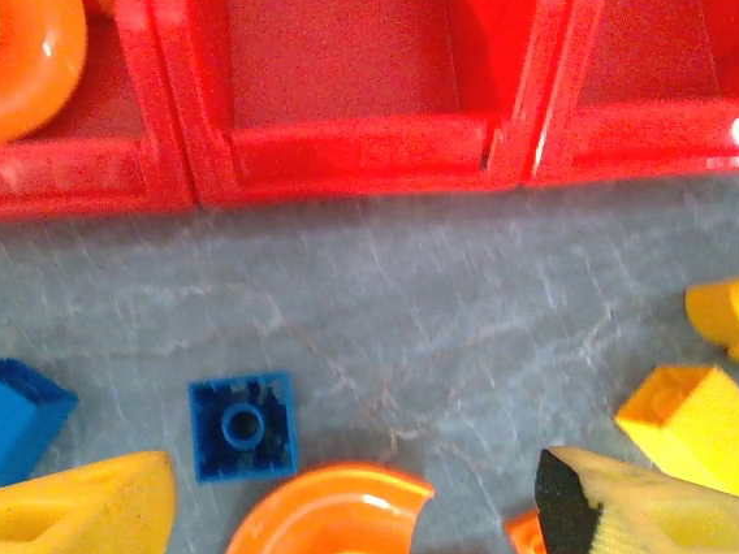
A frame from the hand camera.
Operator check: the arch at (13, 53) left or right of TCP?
left
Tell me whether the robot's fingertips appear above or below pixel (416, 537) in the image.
above
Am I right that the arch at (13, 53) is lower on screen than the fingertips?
no
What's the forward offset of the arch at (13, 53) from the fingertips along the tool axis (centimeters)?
13.3
